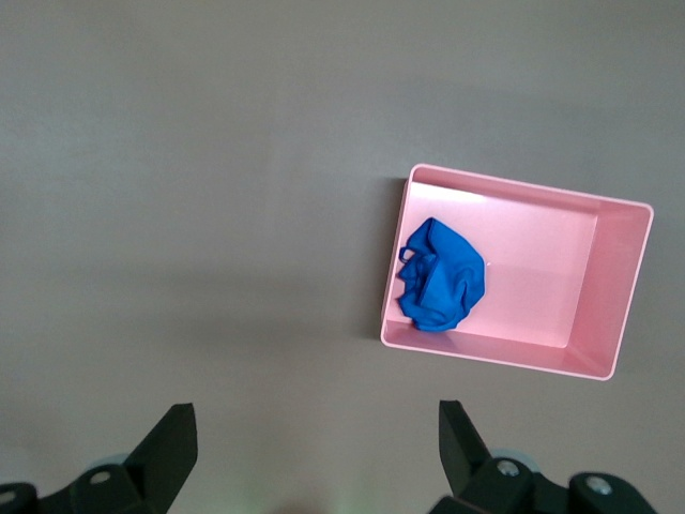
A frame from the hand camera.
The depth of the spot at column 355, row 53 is 60.7 centimeters.
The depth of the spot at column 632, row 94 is 61.4 centimeters.
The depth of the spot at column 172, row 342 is 65.8 centimeters.
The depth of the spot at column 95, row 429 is 67.6 centimeters.
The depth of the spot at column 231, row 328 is 65.6 centimeters.
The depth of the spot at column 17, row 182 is 62.9 centimeters.
